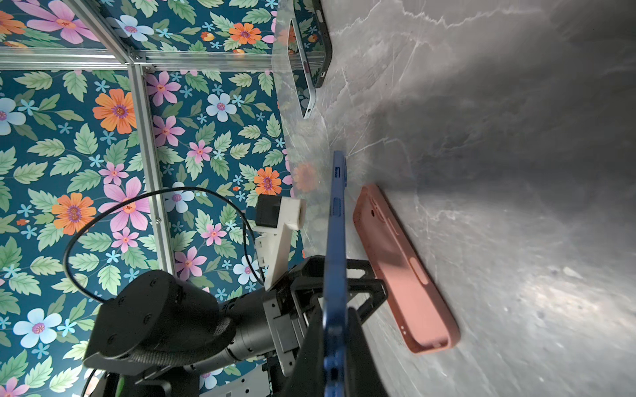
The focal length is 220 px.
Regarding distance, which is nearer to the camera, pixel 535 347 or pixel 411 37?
pixel 535 347

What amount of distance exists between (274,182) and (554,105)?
738 millimetres

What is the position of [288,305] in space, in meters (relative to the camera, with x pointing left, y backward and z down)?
(0.039, -0.201, 0.096)

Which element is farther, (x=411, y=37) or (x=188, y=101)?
(x=188, y=101)

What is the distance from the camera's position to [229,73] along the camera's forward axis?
73.3cm

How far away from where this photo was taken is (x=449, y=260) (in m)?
0.161

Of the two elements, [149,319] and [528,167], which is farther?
[149,319]

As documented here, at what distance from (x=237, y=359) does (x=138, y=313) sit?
0.326 feet

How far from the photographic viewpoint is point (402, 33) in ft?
0.554

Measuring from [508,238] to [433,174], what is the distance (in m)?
0.059

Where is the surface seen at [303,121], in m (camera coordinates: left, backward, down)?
(0.058, -0.459, -0.137)

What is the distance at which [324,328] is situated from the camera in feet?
0.238

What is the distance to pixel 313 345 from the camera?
0.226 feet

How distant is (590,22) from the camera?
0.081 meters

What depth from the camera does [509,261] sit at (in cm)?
12.2

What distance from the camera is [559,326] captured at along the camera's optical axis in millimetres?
105

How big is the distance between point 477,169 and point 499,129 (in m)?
0.024
